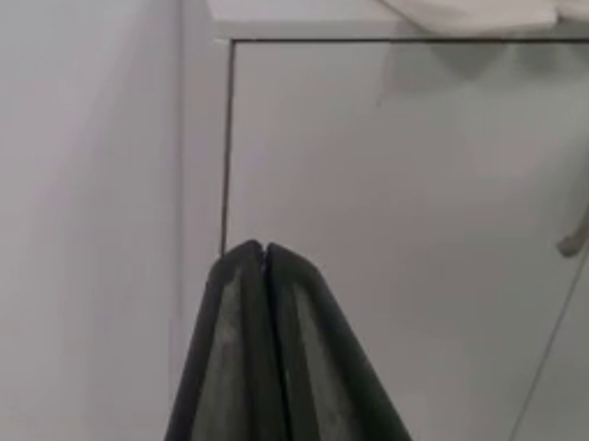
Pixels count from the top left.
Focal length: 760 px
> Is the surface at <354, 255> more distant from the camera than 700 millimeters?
nope
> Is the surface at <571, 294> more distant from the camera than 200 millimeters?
yep
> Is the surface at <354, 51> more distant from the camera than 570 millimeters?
nope
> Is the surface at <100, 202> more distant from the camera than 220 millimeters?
yep
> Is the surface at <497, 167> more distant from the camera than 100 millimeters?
yep
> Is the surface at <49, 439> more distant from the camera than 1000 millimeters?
nope
